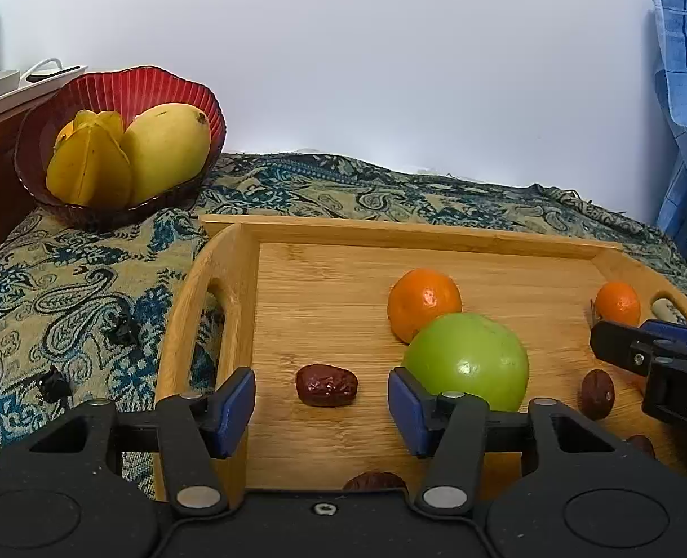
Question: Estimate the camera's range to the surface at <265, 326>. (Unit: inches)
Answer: 9.3 in.

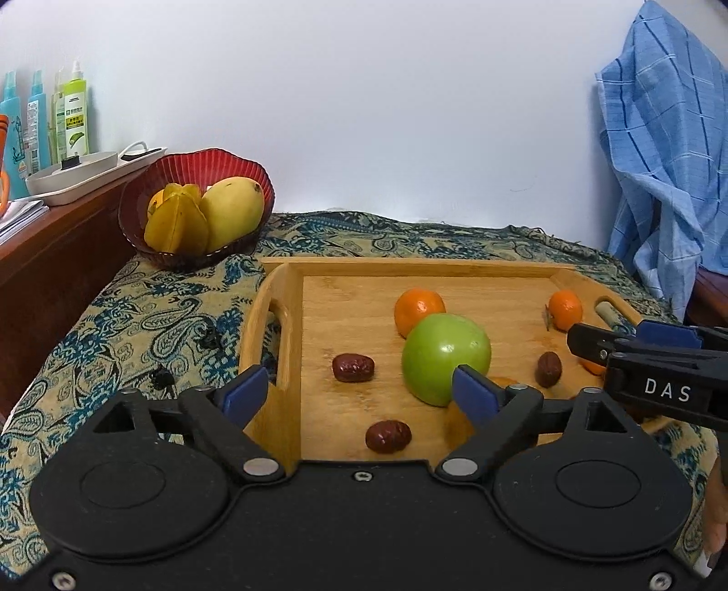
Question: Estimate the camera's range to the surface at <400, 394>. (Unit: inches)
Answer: 8.8 in.

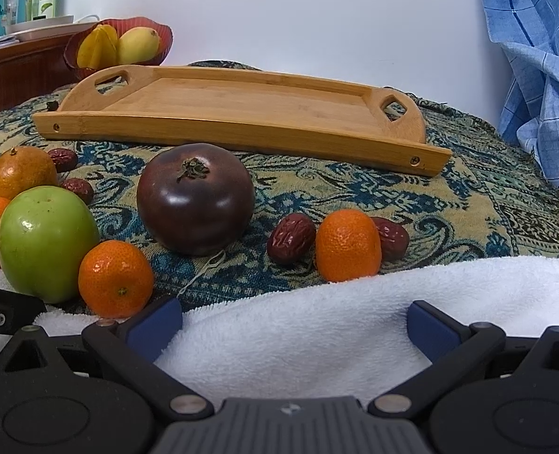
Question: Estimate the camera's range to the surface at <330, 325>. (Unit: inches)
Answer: 5.4 in.

